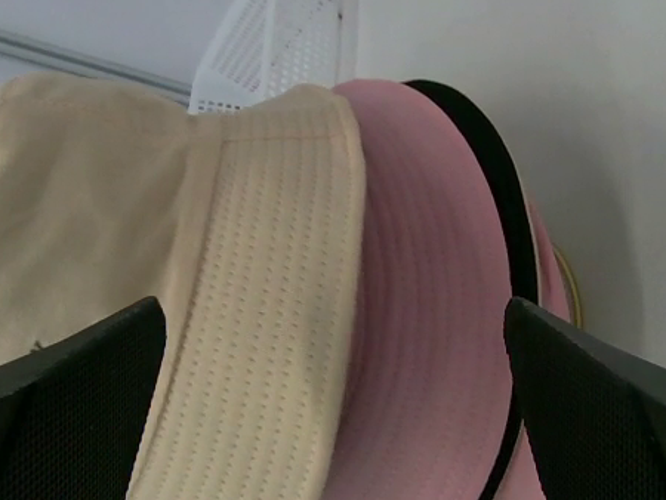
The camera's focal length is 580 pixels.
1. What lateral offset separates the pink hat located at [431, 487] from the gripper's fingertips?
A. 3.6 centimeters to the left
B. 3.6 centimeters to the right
B
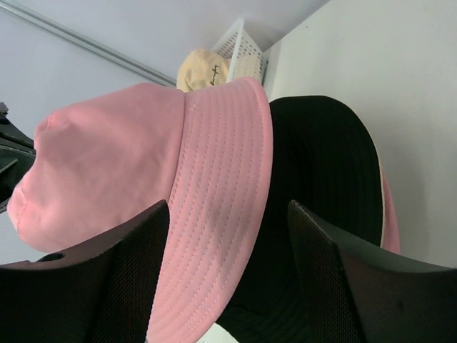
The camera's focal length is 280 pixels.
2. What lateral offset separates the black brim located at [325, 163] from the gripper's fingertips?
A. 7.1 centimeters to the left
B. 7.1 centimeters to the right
B
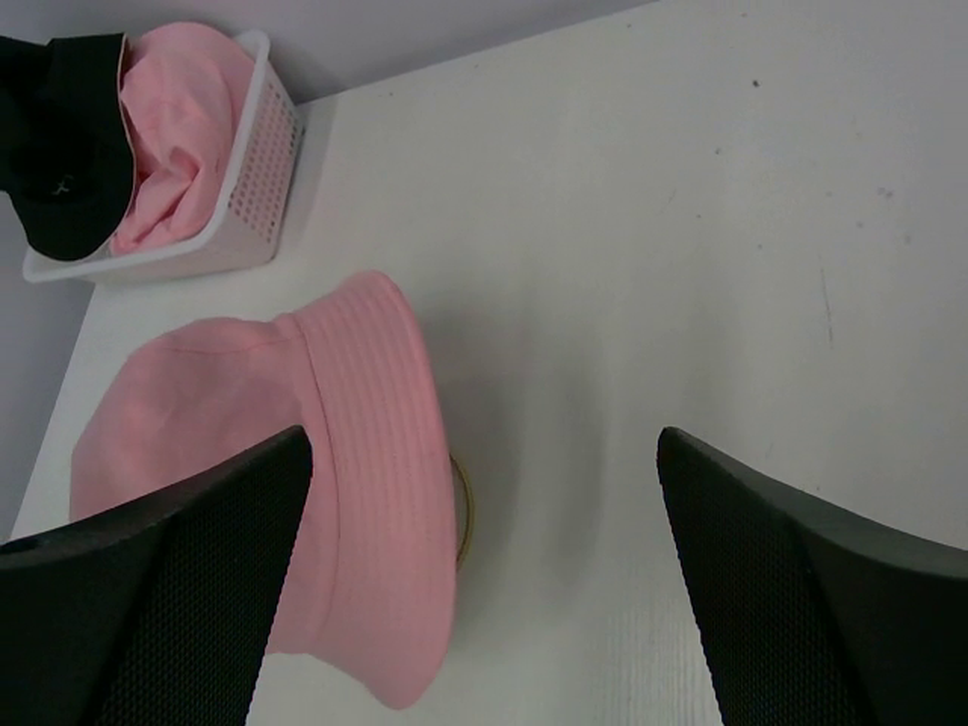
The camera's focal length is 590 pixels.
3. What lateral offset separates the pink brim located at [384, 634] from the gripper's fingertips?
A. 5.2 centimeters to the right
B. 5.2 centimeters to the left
B
